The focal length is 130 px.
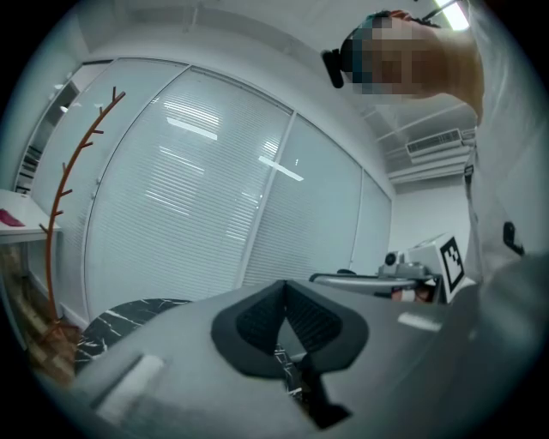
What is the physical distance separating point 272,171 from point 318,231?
0.65m

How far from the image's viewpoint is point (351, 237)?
1.33 metres

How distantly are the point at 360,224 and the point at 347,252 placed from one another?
418 millimetres

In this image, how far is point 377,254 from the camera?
1652 millimetres

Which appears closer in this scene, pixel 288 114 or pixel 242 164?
pixel 242 164

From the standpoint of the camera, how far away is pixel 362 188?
58.68 inches

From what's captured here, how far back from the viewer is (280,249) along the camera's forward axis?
94.3cm

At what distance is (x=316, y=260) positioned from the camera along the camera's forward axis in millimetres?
1090

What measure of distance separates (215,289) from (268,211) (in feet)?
2.09

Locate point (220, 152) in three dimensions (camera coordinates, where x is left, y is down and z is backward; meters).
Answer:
(0.384, -0.457, -0.781)

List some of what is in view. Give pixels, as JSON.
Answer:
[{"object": "coat stand", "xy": [59, 198]}, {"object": "table", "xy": [121, 324]}]

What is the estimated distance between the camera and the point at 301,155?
3.502ft

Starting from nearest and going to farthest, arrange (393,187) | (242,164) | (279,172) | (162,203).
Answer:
(162,203)
(242,164)
(279,172)
(393,187)

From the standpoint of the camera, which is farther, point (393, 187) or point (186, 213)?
point (393, 187)

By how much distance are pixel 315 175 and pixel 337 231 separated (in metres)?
0.59

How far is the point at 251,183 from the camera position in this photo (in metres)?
0.87

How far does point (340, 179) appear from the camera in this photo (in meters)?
1.29

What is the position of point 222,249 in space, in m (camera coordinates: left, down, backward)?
(0.341, 0.189, -0.772)
